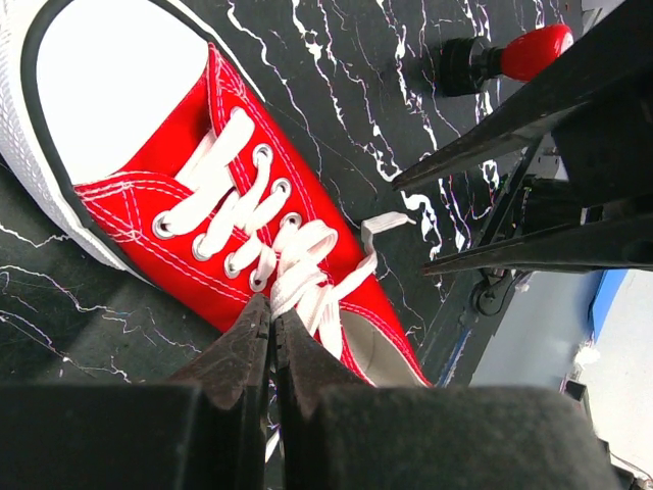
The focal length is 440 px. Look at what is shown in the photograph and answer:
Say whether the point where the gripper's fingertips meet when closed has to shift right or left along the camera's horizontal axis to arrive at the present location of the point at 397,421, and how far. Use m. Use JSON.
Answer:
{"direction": "right", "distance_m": 0.024}

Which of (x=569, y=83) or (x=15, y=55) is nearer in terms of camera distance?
(x=15, y=55)

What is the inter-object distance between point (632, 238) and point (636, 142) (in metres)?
0.031

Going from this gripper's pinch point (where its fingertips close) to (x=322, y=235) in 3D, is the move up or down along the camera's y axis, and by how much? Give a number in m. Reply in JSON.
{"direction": "up", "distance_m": 0.023}

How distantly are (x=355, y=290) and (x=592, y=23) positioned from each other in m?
0.569

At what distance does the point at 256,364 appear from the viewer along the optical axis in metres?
0.088

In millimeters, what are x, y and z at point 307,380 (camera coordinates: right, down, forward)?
(-3, 24, 78)

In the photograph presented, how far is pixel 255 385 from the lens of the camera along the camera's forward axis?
81mm

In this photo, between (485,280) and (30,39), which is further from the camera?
(485,280)

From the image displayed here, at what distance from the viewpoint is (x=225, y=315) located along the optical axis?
0.166 metres

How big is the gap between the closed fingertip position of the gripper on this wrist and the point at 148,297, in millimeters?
68

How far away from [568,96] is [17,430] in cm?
17.5

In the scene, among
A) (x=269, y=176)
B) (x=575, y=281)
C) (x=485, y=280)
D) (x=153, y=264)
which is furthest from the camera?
(x=575, y=281)

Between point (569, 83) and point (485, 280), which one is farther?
point (485, 280)

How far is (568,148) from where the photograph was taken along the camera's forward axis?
0.162 meters

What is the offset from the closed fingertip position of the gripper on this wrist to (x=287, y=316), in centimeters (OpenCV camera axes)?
(0.8, 0.0, -2.8)

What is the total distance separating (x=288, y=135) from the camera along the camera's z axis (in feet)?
0.753

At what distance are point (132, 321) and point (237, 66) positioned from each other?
0.112 meters

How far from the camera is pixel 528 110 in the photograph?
16.7 cm

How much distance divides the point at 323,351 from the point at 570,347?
31.83 inches

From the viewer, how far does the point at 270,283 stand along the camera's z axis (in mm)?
176

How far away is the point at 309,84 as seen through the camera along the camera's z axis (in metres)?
0.236

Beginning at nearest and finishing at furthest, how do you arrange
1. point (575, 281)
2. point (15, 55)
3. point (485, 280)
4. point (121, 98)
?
1. point (15, 55)
2. point (121, 98)
3. point (485, 280)
4. point (575, 281)

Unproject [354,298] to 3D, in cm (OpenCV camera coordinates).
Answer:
(1.2, 2.5, 20.8)

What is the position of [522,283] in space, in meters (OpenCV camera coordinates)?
(0.223, 0.044, 0.531)

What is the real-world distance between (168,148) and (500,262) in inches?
5.22

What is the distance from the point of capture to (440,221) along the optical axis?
1.205 feet
